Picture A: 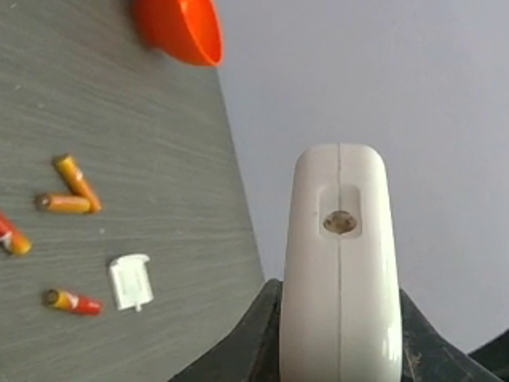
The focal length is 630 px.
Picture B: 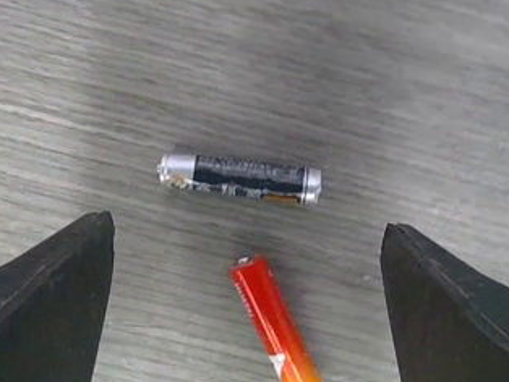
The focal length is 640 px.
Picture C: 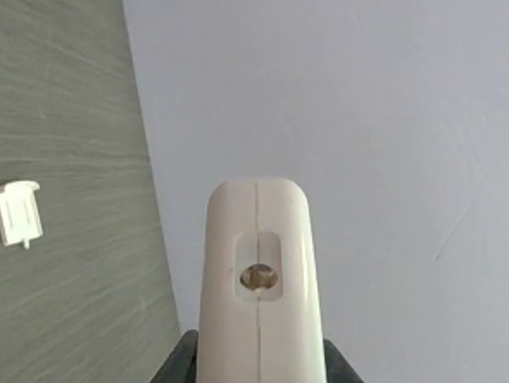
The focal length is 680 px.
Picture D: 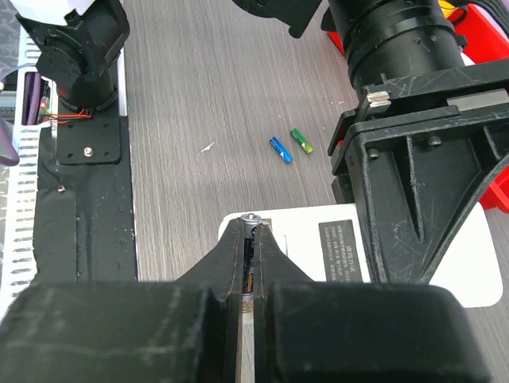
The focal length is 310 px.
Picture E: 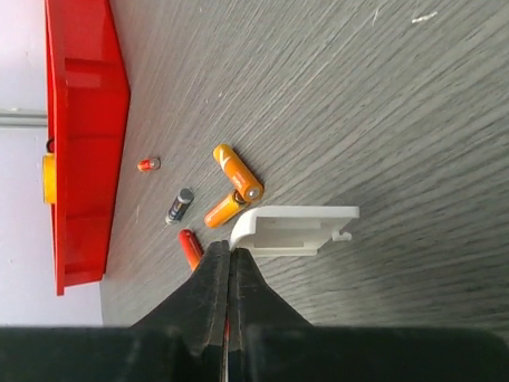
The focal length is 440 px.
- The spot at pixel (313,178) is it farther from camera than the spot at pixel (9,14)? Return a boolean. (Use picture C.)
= true
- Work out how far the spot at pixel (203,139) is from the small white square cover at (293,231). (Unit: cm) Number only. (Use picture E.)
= 14.9
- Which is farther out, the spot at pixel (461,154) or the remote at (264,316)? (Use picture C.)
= spot at pixel (461,154)
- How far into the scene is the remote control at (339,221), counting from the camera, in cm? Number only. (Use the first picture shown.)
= 9.3
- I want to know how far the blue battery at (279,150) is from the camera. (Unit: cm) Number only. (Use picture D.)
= 44.0
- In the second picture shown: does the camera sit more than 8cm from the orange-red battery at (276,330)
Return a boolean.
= true
